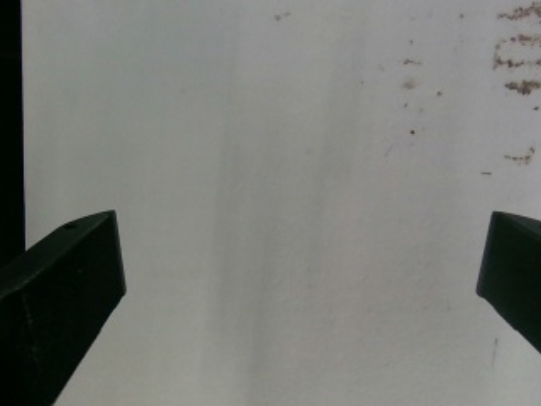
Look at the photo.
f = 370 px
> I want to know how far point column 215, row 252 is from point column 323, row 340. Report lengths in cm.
7.0 cm
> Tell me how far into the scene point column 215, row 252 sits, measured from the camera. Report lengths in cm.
18.1 cm
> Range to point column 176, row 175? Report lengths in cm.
17.8 cm
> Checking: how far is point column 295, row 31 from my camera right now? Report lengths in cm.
17.1 cm
